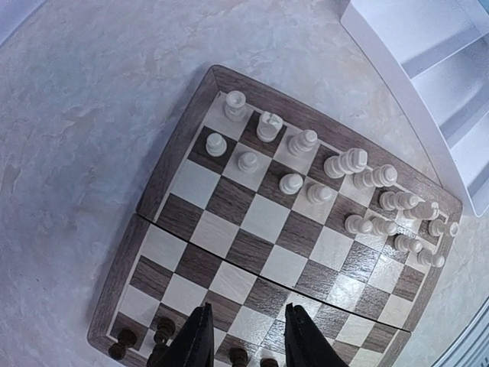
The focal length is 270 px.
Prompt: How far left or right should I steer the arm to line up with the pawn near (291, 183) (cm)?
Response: 3.3cm to the right

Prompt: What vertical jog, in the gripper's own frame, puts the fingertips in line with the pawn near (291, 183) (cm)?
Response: 0.2cm up

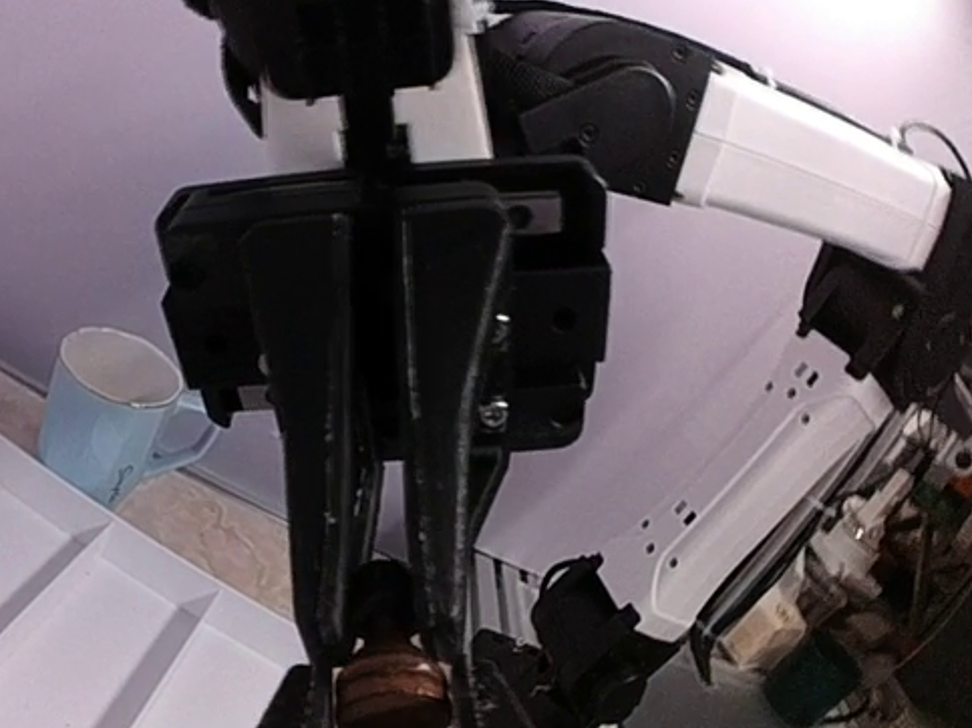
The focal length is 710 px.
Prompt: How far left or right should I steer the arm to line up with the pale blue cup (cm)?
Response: 16.5cm to the left

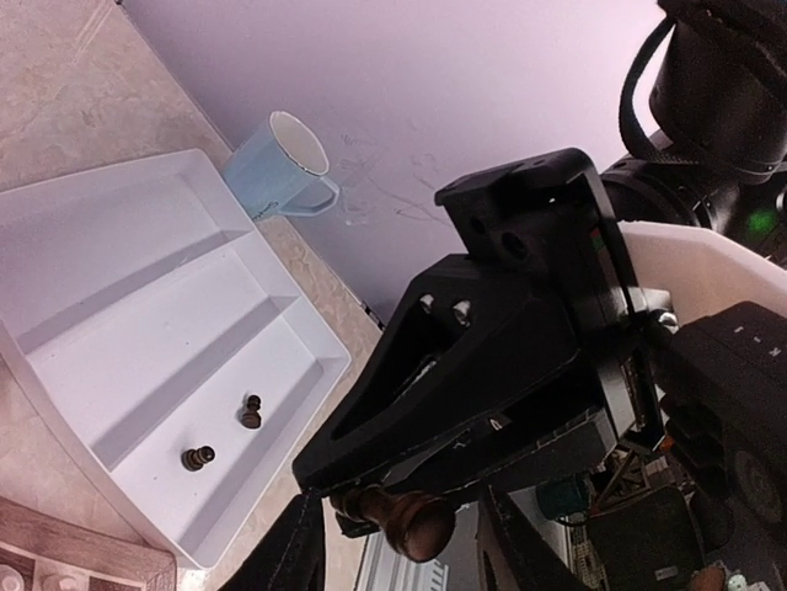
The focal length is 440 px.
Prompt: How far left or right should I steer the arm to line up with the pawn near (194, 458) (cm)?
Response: 13.5cm to the left

